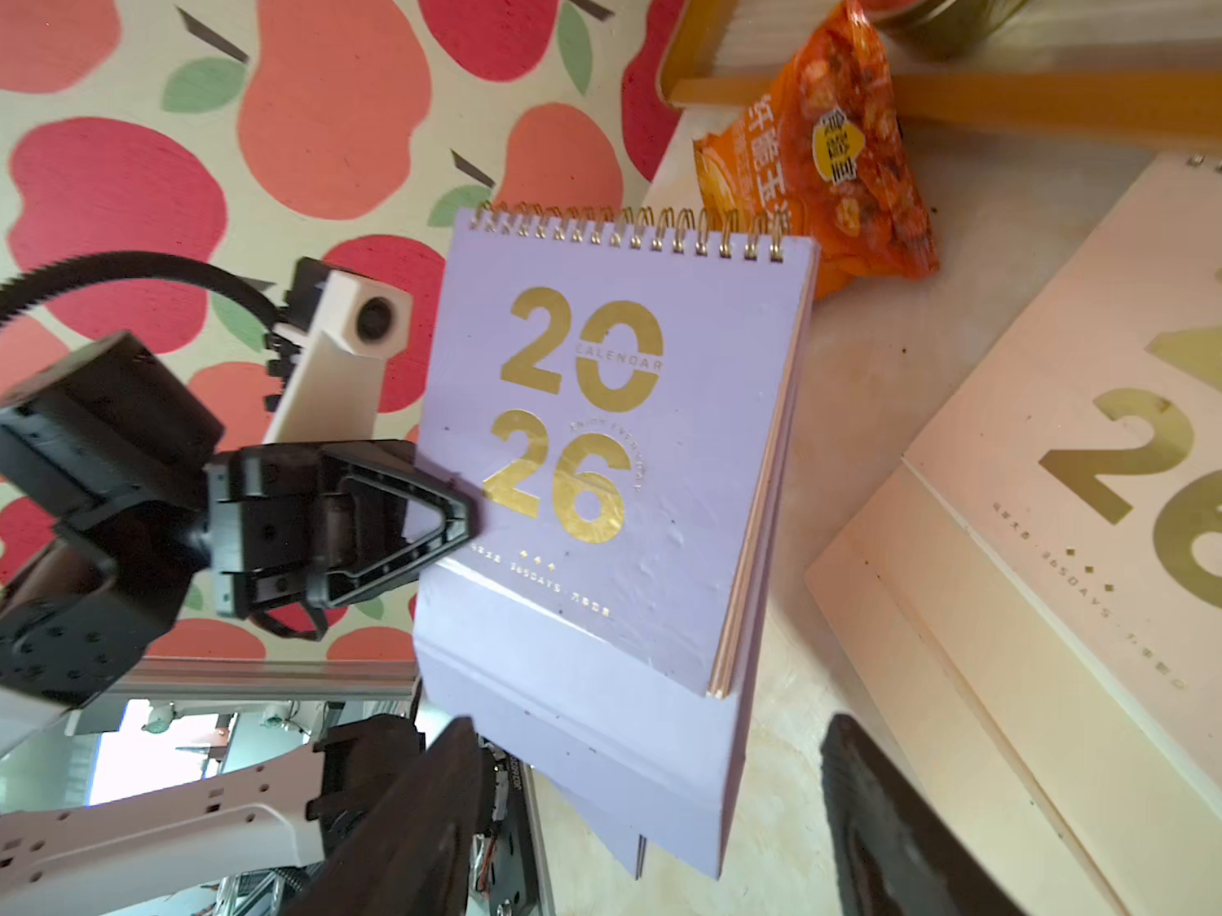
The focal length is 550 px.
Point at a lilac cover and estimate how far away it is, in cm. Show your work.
Pixel: (725, 306)
Opposite edges: (554, 619), (634, 249)
Size in pixels = sqrt((634 - 554)^2 + (619 - 249)^2) = 379 px
True size: about 11.3 cm
Distance = focal length * true size / size in pixels = 550 * 11.3 / 379 = 16.4 cm
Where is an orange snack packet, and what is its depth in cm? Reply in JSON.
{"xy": [812, 156], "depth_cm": 26.4}
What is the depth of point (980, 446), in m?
0.218
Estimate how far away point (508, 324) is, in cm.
18.9
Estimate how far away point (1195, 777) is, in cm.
15.2
